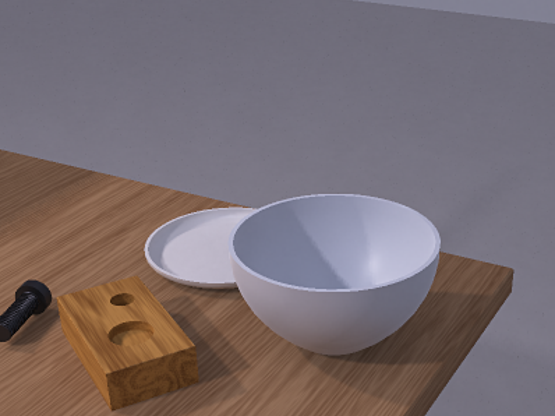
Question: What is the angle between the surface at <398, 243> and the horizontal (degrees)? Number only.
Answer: 72

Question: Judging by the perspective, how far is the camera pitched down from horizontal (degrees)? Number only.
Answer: 25

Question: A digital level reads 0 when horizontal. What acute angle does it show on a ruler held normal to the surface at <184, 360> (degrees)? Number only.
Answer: 0

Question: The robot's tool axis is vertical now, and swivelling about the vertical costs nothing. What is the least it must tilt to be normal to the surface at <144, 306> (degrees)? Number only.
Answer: 0

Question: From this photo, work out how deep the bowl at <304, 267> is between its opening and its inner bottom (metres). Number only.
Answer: 0.090

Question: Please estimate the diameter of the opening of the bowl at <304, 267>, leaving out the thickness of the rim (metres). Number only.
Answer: 0.170

